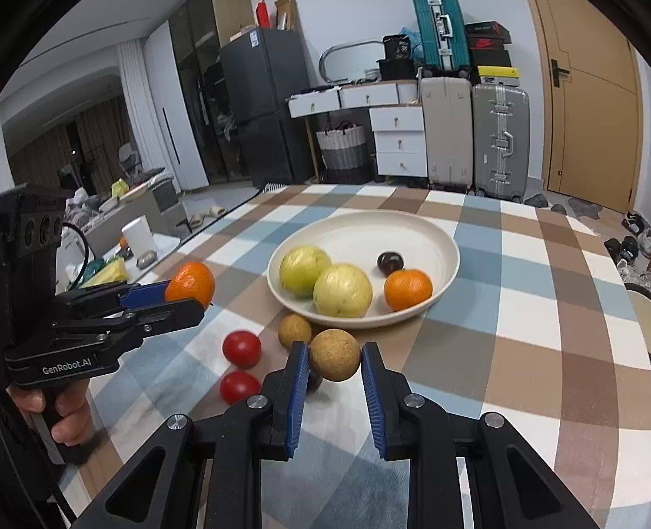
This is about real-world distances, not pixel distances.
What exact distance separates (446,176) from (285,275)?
1556 millimetres

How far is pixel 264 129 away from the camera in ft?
6.08

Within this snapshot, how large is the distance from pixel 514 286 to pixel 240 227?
1.406ft

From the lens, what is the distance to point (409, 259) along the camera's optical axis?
279 millimetres

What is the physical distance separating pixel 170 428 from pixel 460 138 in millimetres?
1665

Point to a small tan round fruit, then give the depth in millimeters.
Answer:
[335, 355], 113 millimeters

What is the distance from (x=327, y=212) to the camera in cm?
43.2

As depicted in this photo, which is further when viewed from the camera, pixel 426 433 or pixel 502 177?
pixel 502 177

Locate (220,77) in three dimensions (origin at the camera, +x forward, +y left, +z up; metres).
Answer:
(1.770, 0.923, 1.650)

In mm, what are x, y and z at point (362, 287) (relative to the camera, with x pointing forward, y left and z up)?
(196, -27, -17)

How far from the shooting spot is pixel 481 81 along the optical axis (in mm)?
1066

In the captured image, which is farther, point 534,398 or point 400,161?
point 400,161

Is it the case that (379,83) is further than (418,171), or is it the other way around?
(418,171)

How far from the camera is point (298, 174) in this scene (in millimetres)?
2025

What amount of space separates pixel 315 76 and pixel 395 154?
3.431ft

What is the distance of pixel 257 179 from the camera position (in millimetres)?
2158

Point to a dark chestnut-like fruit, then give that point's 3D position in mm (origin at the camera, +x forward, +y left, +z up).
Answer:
(390,262), at (247, -61, 2)

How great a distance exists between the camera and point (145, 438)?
0.15m

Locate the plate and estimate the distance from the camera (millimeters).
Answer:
[446, 246], 258 millimeters

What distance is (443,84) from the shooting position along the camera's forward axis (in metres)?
1.13
